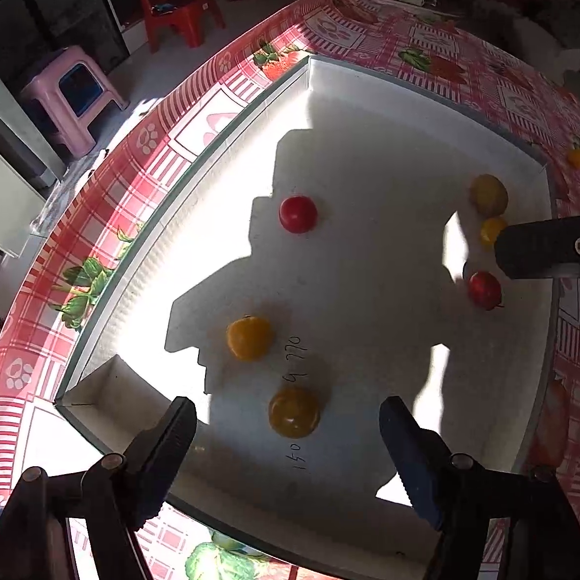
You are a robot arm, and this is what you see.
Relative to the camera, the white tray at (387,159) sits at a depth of 7 inches.
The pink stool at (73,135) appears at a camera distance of 33 inches.
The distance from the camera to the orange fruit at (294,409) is 5 inches.
